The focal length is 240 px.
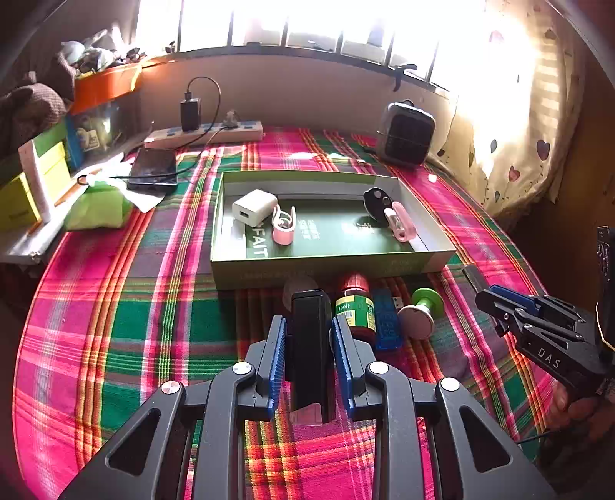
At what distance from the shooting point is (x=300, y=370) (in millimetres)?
100

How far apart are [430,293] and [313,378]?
0.436 feet

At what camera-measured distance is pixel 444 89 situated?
486 millimetres

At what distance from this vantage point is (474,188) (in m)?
0.54

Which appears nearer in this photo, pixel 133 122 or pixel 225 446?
pixel 225 446

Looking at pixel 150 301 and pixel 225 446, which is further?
pixel 150 301

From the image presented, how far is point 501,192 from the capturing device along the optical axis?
0.49m

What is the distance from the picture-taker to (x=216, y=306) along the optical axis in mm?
177

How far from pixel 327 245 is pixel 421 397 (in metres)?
0.19

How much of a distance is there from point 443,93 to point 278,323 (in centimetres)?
78.4

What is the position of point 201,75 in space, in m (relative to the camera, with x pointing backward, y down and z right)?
(-0.413, -0.468, -0.265)

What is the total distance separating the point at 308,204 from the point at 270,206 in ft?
0.19

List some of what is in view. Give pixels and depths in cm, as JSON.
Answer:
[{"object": "red-capped bottle", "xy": [356, 307], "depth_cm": 15.9}, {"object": "pink clip", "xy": [283, 225], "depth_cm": 23.7}, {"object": "black round fob", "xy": [378, 202], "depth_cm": 27.9}, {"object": "blue usb stick", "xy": [387, 319], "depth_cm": 17.5}, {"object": "black rectangular case", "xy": [310, 346], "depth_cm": 10.4}, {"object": "plaid cloth", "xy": [115, 327], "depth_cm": 14.3}]

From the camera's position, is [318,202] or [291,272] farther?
[318,202]

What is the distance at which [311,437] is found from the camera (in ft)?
0.40

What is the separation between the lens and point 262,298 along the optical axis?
0.616 feet

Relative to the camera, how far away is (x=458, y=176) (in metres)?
0.53

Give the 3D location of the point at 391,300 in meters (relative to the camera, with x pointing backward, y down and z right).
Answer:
(-0.187, 0.033, 0.071)
